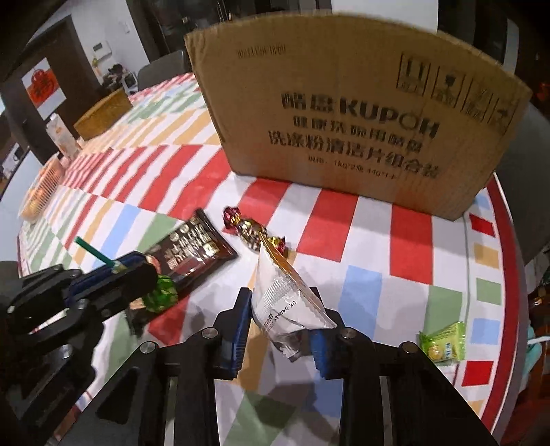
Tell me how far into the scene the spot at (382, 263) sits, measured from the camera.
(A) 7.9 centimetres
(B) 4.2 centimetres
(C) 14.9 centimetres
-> (C)
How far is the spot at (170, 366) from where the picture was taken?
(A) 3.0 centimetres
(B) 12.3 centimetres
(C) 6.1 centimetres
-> (C)
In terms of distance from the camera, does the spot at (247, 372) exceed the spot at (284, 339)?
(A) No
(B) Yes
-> (B)
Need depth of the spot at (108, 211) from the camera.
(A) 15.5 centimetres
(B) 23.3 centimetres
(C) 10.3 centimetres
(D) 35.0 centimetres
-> (B)
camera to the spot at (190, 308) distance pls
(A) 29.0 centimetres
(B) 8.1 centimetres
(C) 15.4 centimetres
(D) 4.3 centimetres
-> (C)
